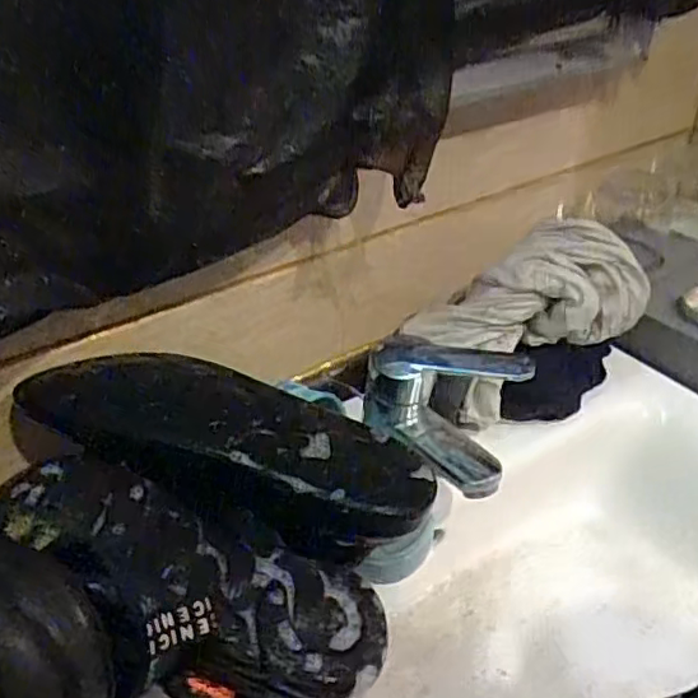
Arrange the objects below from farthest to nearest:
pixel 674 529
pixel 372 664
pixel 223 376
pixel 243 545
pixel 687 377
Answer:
pixel 687 377 > pixel 674 529 > pixel 223 376 > pixel 243 545 > pixel 372 664

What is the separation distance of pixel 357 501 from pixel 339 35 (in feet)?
0.92

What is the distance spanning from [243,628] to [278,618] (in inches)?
0.69

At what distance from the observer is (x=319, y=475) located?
15.86 inches

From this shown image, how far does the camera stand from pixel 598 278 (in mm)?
577

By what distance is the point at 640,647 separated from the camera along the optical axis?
0.51m

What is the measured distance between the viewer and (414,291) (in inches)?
27.14

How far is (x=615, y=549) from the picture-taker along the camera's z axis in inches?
22.55

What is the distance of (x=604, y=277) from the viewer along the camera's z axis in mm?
579

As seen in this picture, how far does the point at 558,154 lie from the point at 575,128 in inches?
1.52

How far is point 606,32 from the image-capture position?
625mm

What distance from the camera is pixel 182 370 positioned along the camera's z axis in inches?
19.21

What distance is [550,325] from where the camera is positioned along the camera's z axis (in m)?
0.57

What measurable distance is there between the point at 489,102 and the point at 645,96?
250mm

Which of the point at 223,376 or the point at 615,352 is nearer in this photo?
the point at 223,376

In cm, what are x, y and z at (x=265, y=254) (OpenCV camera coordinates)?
(-6.5, -7.4, 55.8)

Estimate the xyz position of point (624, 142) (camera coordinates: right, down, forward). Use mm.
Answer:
(309, -232, 801)

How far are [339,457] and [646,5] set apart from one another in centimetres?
47.7

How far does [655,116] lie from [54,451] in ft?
2.30

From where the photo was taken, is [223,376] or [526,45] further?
[526,45]

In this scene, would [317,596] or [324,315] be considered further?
[324,315]

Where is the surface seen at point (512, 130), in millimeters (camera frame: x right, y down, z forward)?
(152, -203, 665)

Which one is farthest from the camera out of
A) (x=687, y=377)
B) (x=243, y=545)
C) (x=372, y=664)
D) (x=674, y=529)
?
(x=687, y=377)
